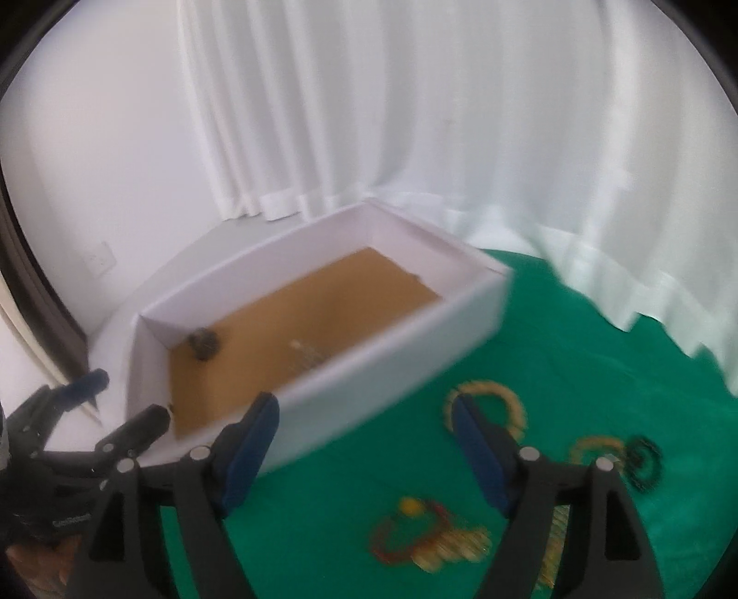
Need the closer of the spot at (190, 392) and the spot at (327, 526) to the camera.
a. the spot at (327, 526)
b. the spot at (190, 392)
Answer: a
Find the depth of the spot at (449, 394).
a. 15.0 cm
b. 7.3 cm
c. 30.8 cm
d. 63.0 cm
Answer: c
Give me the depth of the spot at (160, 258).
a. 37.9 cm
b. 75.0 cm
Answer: b
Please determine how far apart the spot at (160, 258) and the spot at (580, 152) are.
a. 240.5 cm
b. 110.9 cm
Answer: b
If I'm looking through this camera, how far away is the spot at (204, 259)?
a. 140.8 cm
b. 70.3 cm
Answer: b
